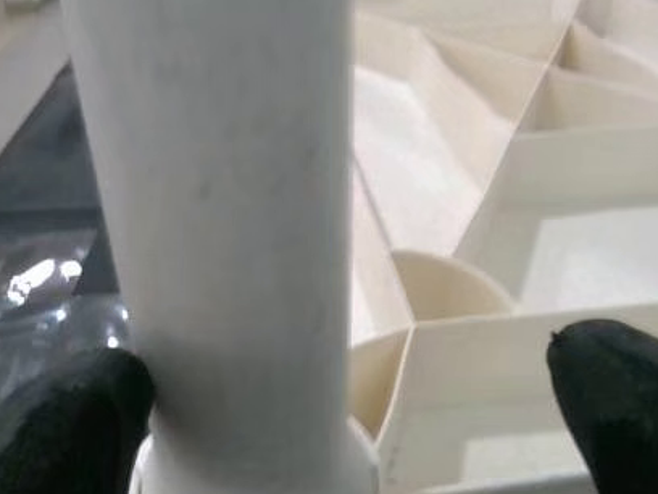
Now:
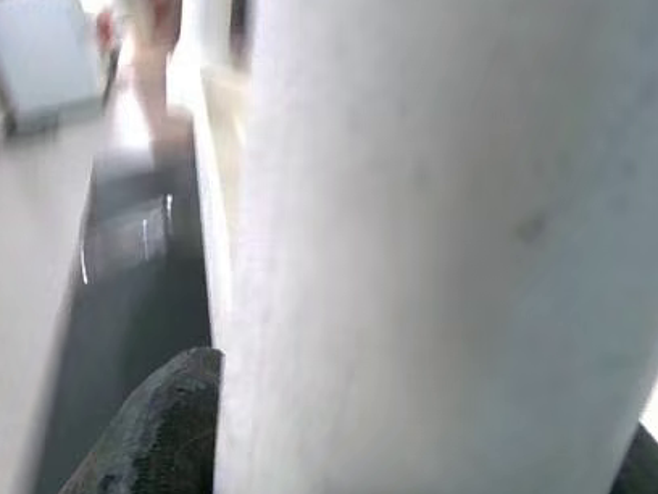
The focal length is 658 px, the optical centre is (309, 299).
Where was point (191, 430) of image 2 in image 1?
on the gripper
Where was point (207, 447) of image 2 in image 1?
on the gripper
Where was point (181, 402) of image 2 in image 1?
on the gripper
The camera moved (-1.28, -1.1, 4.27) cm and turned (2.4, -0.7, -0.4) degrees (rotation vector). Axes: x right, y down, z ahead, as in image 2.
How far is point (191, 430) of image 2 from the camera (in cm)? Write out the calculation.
Match in image 1: it moves with the camera, so can't triangulate
Estimated depth ≈ 6.9 cm
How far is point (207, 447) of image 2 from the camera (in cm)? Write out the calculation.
Match in image 1: it moves with the camera, so can't triangulate
Estimated depth ≈ 6.8 cm
